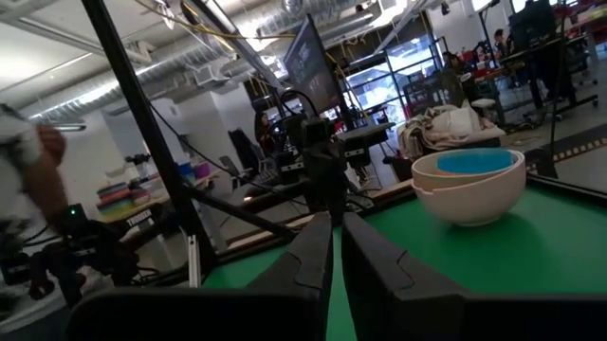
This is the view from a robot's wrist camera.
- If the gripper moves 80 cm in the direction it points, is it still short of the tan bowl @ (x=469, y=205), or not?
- no
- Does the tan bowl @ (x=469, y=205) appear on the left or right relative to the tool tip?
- right
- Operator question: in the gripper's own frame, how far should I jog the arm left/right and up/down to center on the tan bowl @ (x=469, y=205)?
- right by 24.6 cm; down by 16.1 cm
